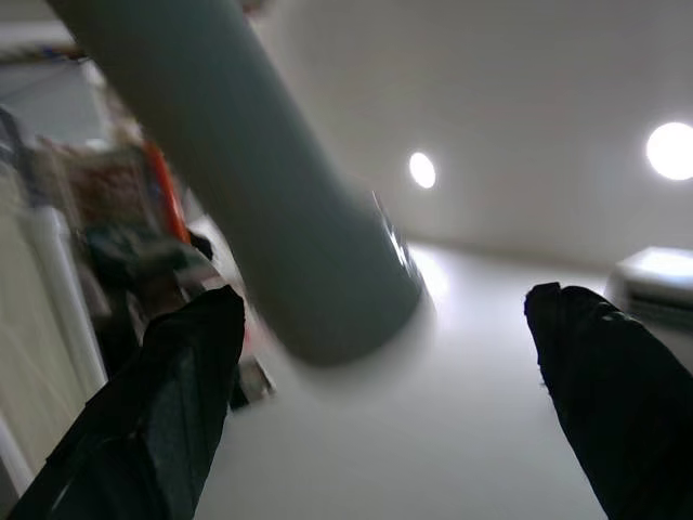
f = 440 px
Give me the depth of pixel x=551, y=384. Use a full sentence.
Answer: Pixel x=551, y=384 appears at a camera distance of 9.0cm.
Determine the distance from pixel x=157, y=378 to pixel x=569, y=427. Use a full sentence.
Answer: As the crow flies, pixel x=157, y=378 to pixel x=569, y=427 is 7.5cm.
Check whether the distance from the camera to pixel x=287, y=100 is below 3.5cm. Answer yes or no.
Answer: No.
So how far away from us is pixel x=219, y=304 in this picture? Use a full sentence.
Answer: From where the picture was taken, pixel x=219, y=304 is about 8.6cm away.
